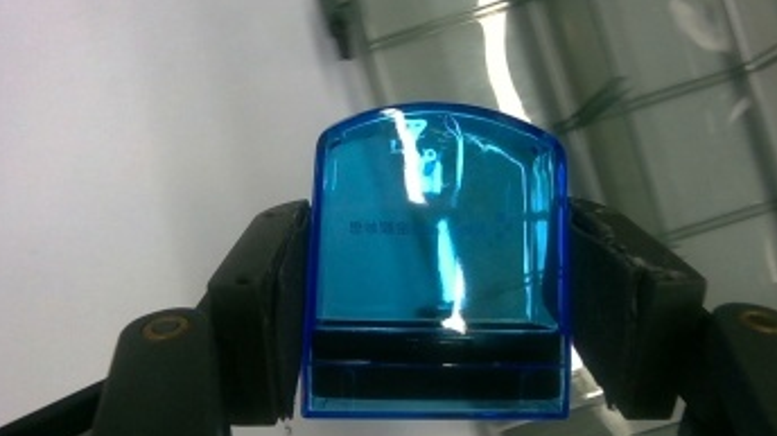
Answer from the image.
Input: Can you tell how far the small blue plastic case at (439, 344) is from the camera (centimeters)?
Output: 8.4
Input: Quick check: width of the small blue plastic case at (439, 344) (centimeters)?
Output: 4.5
